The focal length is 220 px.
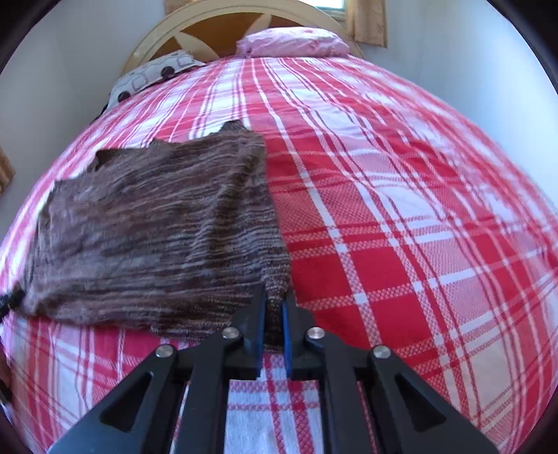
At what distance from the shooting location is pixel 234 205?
0.527 feet

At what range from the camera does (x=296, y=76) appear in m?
0.462

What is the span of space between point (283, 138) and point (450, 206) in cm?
21.0

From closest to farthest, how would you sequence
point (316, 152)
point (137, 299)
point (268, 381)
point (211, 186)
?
point (268, 381) → point (137, 299) → point (211, 186) → point (316, 152)

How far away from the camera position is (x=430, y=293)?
4.69 inches

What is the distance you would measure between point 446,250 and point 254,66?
84.0cm

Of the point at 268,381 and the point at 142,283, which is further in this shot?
the point at 142,283

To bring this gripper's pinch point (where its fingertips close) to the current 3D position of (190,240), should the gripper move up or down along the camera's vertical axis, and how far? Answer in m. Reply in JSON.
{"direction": "up", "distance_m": 0.035}

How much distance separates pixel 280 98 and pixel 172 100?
1.109 feet

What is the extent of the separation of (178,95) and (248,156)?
512 mm

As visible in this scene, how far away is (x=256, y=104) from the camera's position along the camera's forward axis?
0.338 metres

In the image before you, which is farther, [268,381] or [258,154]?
[258,154]

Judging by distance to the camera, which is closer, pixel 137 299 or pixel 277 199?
pixel 137 299

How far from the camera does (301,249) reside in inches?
5.97

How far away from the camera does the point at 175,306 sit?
0.121 m

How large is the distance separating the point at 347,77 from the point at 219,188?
567 millimetres

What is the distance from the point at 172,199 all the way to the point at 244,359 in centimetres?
16.2

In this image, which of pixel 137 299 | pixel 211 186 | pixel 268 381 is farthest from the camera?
pixel 211 186

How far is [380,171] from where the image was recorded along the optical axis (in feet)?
0.648

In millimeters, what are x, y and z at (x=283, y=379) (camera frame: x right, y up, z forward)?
(5, -79, 102)

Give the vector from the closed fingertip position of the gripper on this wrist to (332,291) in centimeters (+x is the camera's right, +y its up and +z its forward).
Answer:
(3.5, 0.3, 0.1)

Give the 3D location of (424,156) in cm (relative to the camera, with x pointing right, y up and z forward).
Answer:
(19.2, 10.5, 21.3)

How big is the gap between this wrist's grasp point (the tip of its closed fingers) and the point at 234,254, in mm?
38

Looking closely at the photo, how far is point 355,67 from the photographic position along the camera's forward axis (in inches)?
22.85

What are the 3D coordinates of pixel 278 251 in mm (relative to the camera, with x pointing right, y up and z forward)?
(2, -8, 130)

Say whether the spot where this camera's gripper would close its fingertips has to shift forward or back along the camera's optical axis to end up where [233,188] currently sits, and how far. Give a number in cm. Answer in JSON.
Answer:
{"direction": "forward", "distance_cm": 4.0}

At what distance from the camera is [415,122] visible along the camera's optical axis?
0.923ft
